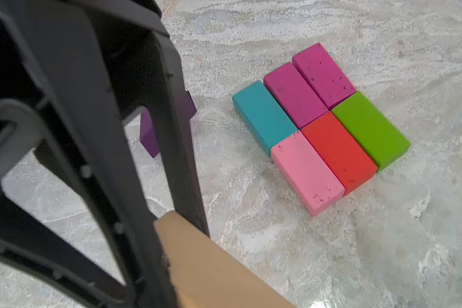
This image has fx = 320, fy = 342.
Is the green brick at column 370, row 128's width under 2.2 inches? Yes
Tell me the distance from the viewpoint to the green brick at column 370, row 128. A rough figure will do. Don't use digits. Ten inches
